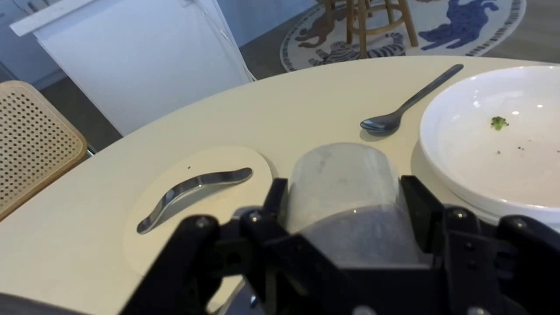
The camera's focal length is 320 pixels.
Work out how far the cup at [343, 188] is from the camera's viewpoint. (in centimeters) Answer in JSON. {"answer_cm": 14.0}
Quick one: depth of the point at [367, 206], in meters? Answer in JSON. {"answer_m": 0.132}
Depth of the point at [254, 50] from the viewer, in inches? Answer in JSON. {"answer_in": 103.9}
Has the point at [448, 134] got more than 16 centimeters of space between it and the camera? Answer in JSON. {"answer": true}
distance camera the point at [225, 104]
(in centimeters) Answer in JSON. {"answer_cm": 59.0}
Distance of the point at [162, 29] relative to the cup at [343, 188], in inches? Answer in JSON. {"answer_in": 52.9}
